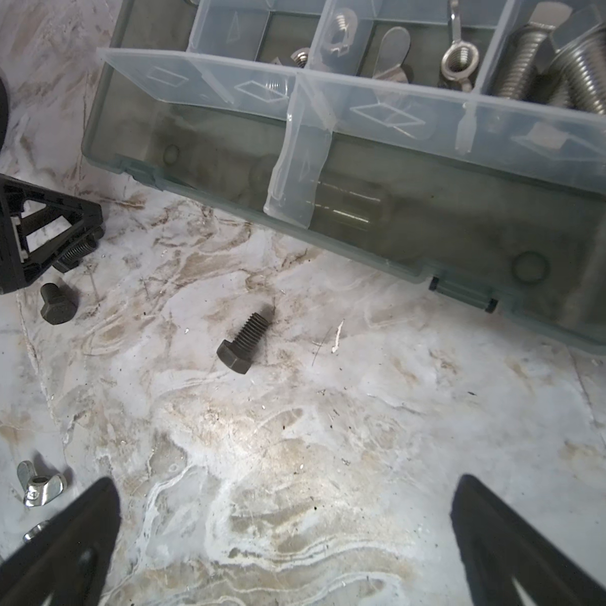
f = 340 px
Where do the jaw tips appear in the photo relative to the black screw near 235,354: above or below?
Below
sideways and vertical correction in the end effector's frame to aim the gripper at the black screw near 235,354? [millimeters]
left: 32 and down: 31
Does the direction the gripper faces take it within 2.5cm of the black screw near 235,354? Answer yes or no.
No
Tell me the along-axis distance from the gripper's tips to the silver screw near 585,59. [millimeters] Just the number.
97
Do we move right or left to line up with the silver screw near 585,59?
right
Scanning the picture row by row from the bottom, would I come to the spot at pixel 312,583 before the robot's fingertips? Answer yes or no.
Yes
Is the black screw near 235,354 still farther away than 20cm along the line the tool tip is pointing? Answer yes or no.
No
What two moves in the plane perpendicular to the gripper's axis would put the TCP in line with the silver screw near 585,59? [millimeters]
right: 116 and up: 107
